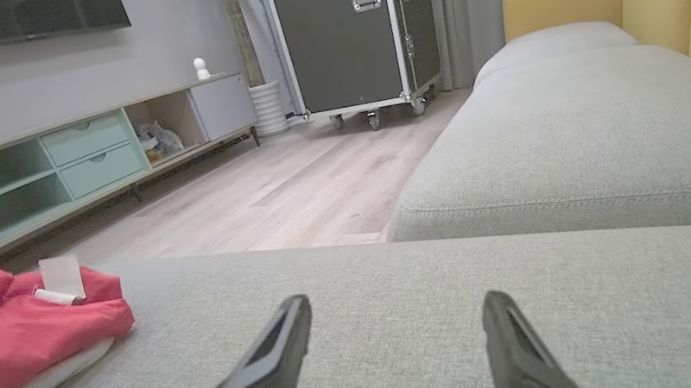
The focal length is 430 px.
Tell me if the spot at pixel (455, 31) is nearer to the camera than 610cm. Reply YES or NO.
YES

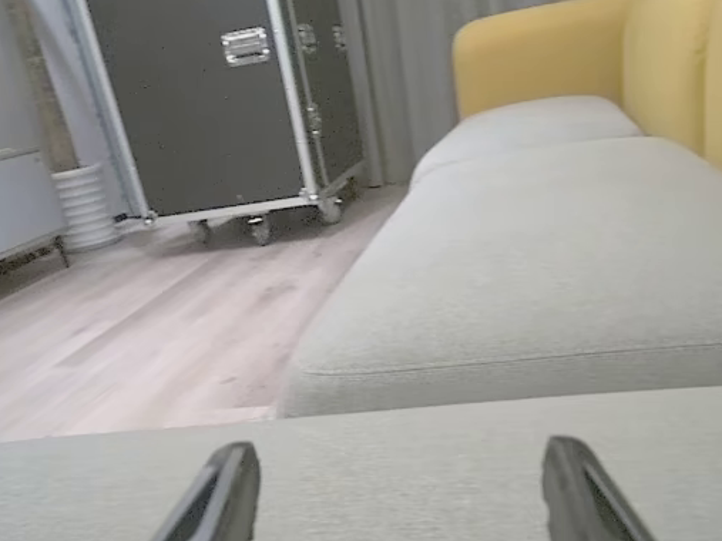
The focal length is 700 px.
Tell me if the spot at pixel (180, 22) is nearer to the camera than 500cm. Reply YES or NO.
YES

